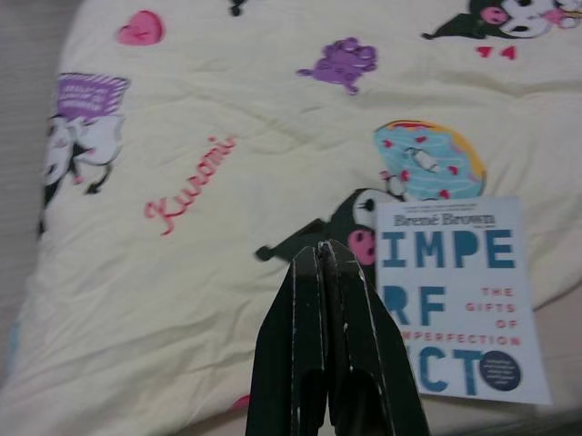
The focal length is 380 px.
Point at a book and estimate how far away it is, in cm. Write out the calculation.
Location: (455, 300)
Opposite edges: (442, 200), (472, 398)
Size in the image = √((472 - 442)² + (398 - 200)²) = 200 px
True size ≈ 19.4 cm
Distance = focal length × true size / size in the image = 380 × 19.4 / 200 = 36.9 cm
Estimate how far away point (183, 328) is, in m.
0.35
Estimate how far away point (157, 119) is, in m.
0.47
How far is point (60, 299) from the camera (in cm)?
37.3
